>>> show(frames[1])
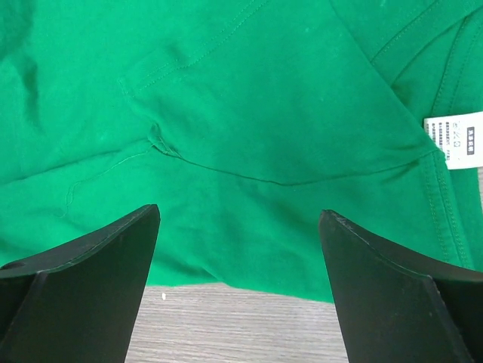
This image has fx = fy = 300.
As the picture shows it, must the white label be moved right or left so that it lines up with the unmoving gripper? left
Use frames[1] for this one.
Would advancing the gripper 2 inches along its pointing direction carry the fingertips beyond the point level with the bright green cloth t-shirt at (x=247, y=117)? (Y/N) N
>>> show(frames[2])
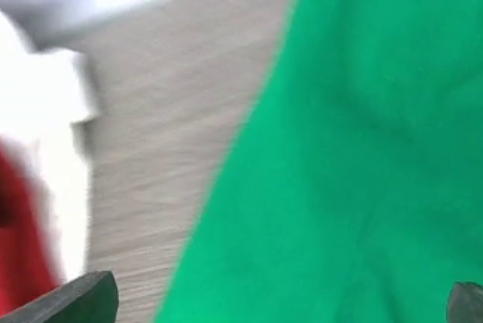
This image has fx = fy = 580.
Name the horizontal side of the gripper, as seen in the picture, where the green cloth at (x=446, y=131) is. right
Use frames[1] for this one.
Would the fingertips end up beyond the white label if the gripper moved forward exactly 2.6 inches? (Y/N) Y
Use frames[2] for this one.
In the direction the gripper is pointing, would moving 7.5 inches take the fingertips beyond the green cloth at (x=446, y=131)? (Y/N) Y
